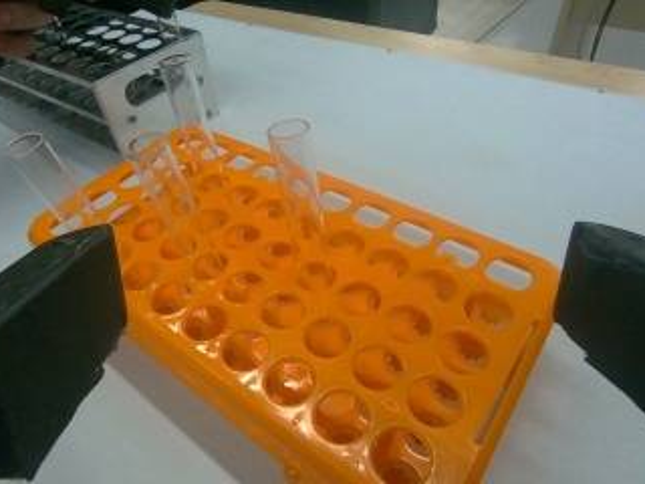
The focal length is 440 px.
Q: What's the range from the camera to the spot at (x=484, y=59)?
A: Roughly 481 mm.
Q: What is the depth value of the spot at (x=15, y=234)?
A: Roughly 299 mm.
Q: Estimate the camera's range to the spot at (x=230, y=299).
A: Roughly 187 mm.
